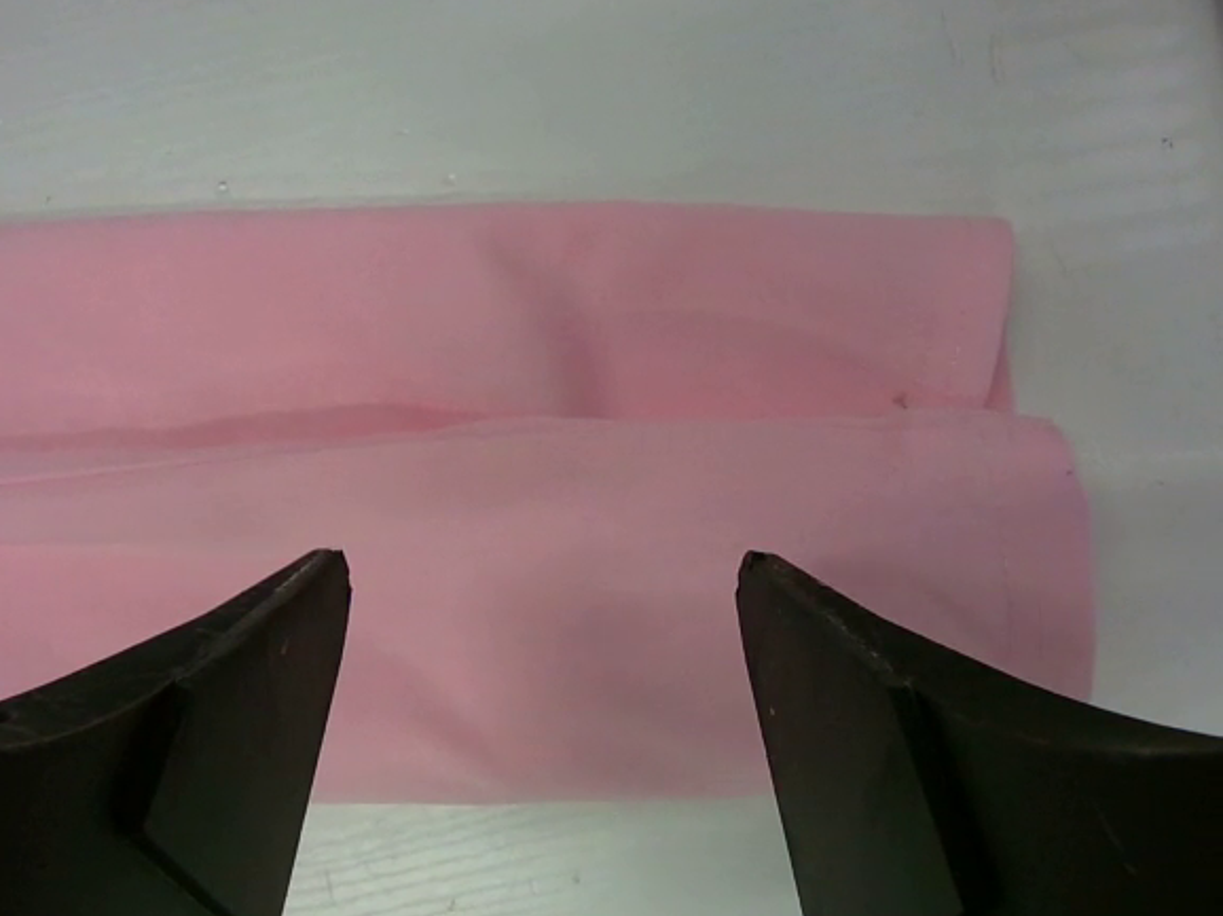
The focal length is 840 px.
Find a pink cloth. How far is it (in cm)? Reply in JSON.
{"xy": [542, 413], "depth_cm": 23.0}
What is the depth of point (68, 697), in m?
0.082
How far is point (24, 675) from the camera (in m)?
0.242
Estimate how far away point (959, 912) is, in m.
0.068
